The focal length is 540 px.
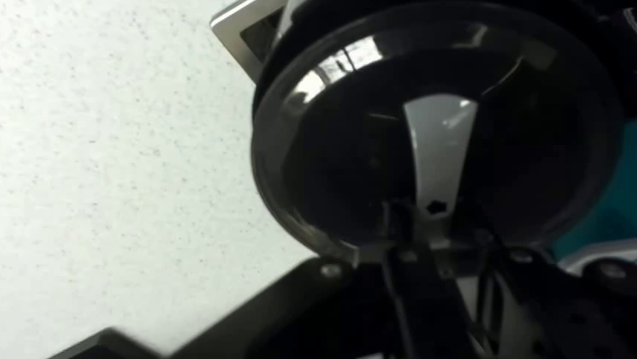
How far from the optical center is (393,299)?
0.361ft

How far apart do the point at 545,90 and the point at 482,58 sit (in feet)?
0.068

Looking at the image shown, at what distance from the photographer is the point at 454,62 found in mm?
137

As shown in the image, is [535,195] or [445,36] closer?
[445,36]

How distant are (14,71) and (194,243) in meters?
0.145

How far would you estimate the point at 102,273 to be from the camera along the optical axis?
0.393 m

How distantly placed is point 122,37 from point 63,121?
2.79 inches

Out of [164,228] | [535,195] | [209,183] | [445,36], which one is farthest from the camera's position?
[164,228]

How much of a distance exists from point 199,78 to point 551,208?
0.175 meters

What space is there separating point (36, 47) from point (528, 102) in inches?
9.15

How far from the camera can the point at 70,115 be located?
294mm

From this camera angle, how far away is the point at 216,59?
0.852 feet

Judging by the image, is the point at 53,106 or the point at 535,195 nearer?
the point at 535,195

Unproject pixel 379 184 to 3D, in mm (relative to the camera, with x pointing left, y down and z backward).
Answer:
(-19, 2, -166)

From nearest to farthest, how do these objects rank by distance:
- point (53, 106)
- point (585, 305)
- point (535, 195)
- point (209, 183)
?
point (585, 305)
point (535, 195)
point (53, 106)
point (209, 183)

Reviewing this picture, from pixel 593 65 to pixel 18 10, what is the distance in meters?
0.244

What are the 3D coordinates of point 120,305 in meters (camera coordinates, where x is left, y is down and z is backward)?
(0.150, 0.095, -0.419)

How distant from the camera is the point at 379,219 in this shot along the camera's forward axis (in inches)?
6.92

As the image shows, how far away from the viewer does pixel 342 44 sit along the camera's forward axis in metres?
0.136

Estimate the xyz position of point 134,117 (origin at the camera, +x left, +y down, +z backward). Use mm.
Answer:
(98, -33, -290)

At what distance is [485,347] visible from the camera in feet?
0.427

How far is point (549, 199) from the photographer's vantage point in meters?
0.168

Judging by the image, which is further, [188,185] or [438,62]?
[188,185]
